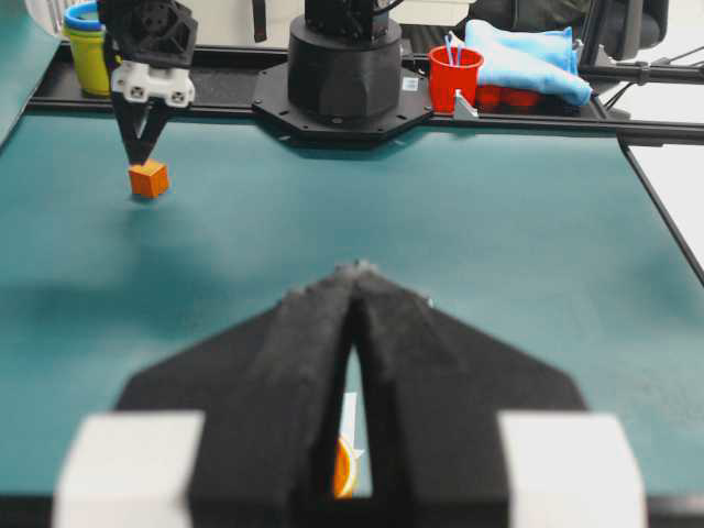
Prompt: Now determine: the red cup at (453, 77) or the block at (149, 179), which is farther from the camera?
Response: The red cup

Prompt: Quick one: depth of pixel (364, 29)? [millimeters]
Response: 727 millimeters

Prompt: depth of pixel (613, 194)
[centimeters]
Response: 68.7 centimeters

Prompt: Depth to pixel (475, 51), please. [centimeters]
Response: 82.9 centimeters

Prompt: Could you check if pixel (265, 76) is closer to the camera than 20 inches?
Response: Nope

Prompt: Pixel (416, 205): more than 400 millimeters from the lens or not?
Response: Yep

